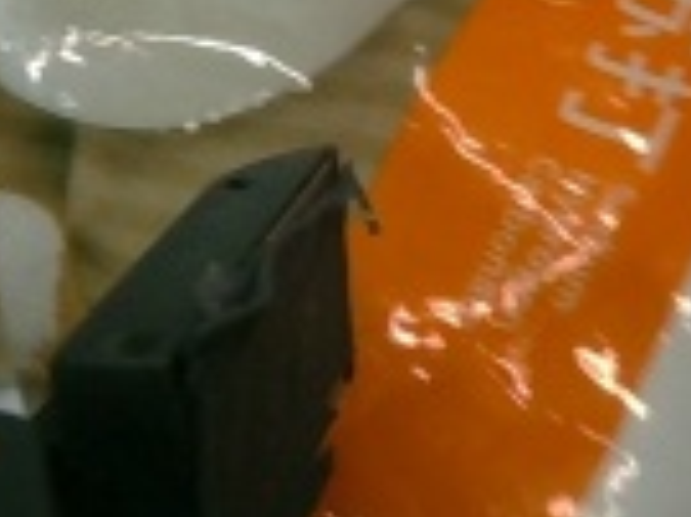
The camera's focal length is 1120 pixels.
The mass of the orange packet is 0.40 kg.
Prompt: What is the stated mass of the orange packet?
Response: 0.40 kg

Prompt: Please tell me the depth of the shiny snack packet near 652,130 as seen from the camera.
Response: Around 11.5 centimetres.

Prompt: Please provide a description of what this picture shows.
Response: The picture is a blurred close-up of a dark, angular object beside a glossy orange packet with pale lettering, with smooth whitish objects and a brownish surface behind them.

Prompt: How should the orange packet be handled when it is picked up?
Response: It should be grasped gently, so that the thin wrapping is not torn and the contents are not crushed.

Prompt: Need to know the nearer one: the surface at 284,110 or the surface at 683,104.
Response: The surface at 683,104.

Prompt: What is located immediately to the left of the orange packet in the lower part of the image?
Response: A dark, angular object is next to the orange packet.

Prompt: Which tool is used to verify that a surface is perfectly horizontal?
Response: A spirit level

